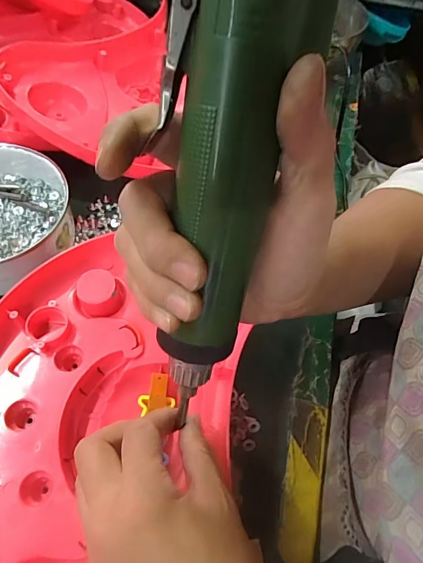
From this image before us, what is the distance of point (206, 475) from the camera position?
198 mm

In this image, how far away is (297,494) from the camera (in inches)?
10.73

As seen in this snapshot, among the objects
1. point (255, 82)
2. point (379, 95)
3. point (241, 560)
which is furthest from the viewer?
point (379, 95)

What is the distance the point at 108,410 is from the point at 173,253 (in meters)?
0.172

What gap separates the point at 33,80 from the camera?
0.381 metres

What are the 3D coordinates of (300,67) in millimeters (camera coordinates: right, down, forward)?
(28, -68, 132)

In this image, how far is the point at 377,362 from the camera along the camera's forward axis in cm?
30.3

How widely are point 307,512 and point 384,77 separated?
908 mm

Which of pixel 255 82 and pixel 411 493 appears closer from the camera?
pixel 255 82

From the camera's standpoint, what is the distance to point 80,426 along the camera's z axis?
10.79 inches

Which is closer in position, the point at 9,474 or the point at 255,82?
the point at 255,82

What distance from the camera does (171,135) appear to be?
0.171 metres

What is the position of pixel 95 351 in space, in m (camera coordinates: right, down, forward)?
(-0.090, 0.056, 0.286)

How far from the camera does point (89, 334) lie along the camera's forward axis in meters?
0.294

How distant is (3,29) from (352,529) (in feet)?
1.893

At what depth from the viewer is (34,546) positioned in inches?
8.41

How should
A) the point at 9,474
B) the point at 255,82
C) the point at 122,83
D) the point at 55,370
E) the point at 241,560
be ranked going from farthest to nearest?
the point at 122,83, the point at 55,370, the point at 9,474, the point at 241,560, the point at 255,82

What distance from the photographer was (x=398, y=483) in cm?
18.2

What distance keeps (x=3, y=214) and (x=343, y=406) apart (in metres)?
0.358

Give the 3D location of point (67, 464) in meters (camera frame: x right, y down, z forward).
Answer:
(-0.101, 0.129, 0.251)

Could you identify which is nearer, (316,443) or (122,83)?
(316,443)

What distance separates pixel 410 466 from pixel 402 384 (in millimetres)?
40

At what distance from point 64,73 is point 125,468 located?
1.272 feet
